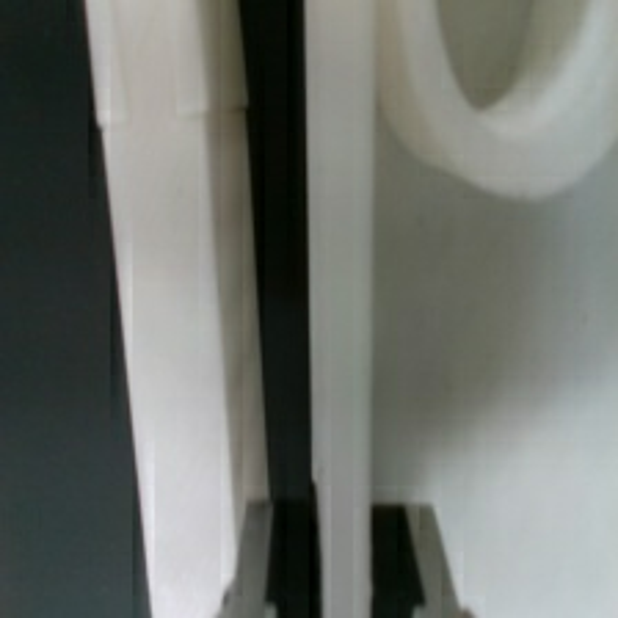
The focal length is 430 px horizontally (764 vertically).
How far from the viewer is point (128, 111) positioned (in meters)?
0.087

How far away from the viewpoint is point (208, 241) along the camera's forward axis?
90 mm

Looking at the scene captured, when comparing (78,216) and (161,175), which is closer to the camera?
(161,175)

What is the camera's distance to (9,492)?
0.443 ft

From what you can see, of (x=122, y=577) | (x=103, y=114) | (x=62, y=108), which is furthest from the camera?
(x=122, y=577)

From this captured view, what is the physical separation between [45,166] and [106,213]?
0.058 ft

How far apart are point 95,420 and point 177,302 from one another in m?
0.054

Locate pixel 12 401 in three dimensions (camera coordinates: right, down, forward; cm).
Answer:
(-9.0, 1.6, 13.0)

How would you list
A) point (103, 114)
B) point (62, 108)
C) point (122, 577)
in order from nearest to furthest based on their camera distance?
point (103, 114) < point (62, 108) < point (122, 577)

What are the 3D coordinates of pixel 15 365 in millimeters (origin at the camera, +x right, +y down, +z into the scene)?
(-87, 10, 128)

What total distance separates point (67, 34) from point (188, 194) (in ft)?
0.171

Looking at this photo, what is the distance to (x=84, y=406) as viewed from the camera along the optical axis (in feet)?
0.419

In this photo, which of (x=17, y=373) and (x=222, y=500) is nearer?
(x=222, y=500)

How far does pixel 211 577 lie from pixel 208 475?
0.56 inches

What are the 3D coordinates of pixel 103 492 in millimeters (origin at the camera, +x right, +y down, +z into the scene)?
(-63, 32, 131)

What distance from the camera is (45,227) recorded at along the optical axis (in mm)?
121

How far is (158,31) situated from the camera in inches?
3.29

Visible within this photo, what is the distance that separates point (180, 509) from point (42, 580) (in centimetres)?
7.3

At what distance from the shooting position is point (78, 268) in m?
0.122

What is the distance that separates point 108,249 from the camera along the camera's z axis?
12.0 centimetres

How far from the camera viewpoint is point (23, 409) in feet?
0.426

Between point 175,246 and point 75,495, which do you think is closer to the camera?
point 175,246
